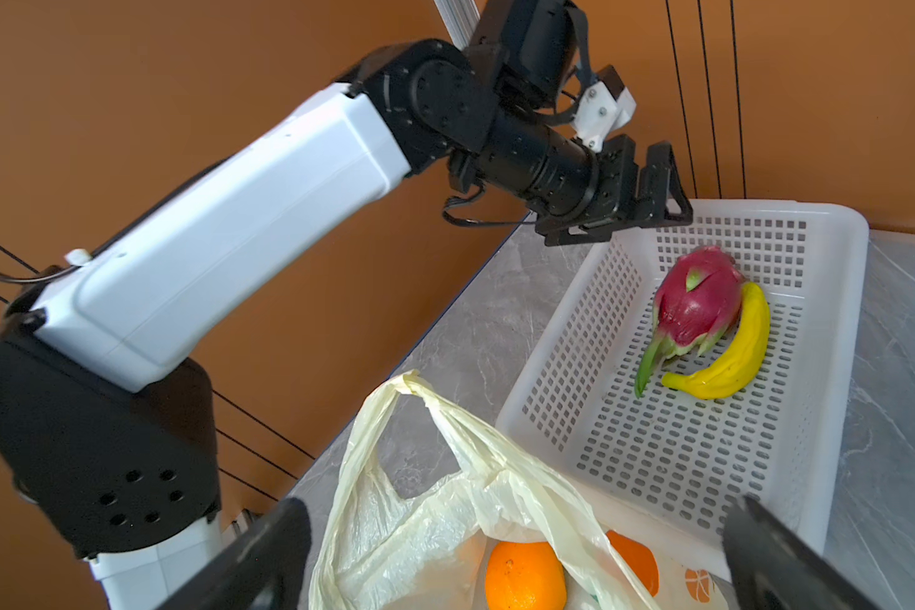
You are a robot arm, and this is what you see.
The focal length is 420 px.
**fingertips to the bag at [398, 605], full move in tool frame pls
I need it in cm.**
8.3 centimeters left, 25.1 centimeters down, 11.3 centimeters forward

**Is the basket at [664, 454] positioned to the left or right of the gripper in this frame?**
right

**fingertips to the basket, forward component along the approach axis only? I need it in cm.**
24.1 centimeters

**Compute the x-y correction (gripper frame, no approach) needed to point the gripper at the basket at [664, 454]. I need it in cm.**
15.5 centimeters right, 25.4 centimeters down

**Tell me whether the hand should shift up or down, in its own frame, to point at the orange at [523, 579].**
down

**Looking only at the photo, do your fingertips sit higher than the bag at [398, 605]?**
yes

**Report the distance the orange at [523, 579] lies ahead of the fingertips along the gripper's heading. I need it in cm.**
15.1 centimeters

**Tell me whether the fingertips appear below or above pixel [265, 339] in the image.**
below

